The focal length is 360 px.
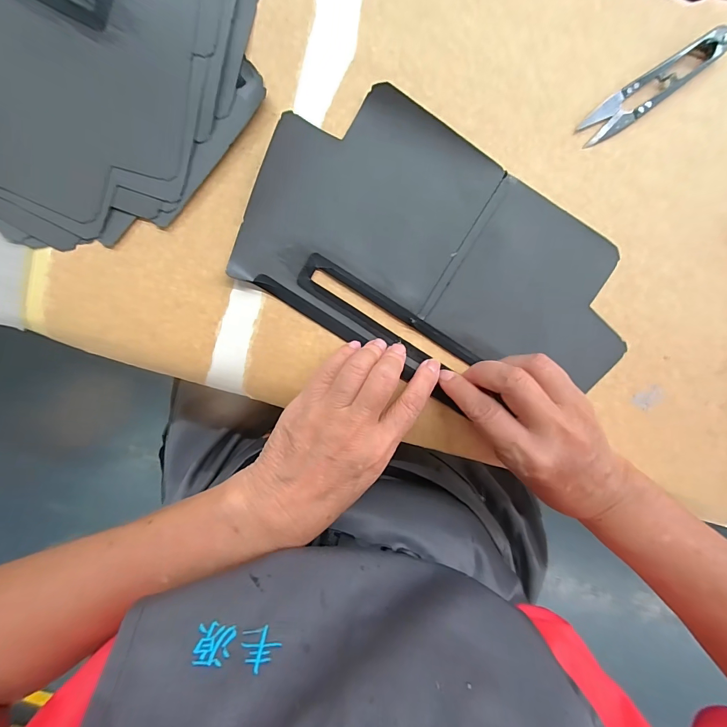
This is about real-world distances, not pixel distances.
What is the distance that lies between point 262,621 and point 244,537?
0.152 feet

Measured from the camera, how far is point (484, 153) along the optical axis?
0.844 feet

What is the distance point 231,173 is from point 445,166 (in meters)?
0.154

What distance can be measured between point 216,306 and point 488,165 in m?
0.225

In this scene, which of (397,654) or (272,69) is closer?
(397,654)

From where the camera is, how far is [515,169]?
261mm

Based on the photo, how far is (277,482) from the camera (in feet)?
0.735

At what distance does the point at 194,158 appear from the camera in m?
0.260

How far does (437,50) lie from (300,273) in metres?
0.178

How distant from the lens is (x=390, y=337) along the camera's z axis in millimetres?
279

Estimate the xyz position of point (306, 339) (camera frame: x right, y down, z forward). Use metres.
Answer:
(-0.044, -0.018, 0.281)

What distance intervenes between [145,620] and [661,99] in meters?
0.432

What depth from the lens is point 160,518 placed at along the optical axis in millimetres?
224

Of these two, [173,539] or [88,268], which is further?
[88,268]

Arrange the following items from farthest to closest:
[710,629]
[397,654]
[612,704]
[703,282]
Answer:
[703,282] → [710,629] → [612,704] → [397,654]

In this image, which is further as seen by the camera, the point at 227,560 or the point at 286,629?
the point at 227,560

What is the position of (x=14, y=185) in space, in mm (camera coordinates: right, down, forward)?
(-247, -126, 259)

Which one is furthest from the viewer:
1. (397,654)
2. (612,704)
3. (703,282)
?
(703,282)

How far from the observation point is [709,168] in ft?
0.831

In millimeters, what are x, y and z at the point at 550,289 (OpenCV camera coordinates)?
(138, -55, 267)

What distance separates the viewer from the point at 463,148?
0.837 feet

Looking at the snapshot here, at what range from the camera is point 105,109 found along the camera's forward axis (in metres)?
0.247

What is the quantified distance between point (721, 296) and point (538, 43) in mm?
225
